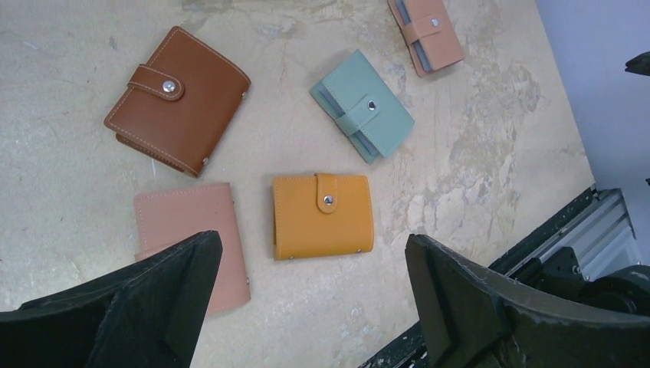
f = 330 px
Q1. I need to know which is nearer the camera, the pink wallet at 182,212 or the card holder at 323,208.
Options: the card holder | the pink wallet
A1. the pink wallet

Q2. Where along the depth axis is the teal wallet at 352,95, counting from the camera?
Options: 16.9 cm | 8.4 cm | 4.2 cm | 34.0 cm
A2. 34.0 cm

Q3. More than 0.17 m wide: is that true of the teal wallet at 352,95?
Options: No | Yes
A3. No

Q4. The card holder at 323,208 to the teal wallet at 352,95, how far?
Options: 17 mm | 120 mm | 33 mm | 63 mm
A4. 120 mm

